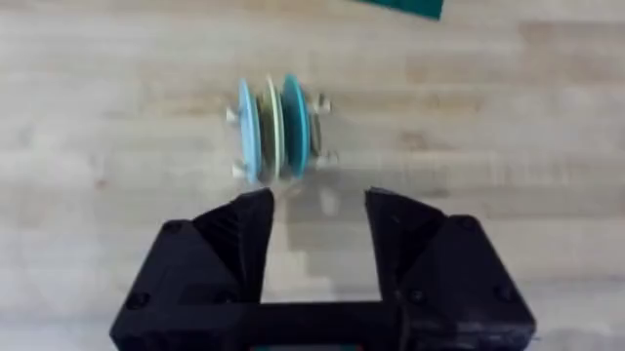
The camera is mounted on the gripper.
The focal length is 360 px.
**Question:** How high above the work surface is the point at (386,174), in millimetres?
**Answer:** 0 mm

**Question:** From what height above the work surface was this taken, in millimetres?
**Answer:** 443 mm

